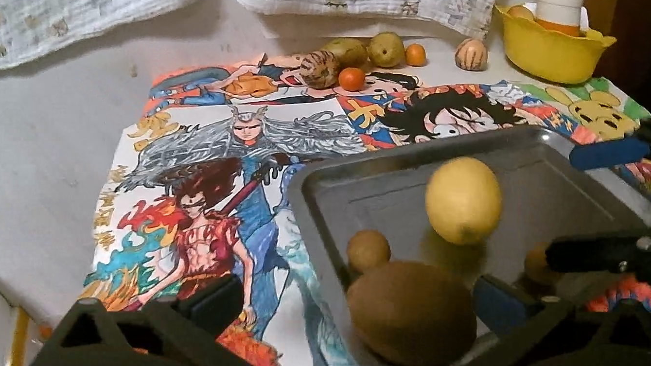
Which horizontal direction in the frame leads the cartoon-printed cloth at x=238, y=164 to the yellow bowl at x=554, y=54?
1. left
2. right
2
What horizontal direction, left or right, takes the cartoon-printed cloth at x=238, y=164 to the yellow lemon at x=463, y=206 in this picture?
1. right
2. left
1
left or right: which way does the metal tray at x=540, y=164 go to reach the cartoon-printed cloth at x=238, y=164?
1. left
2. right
1
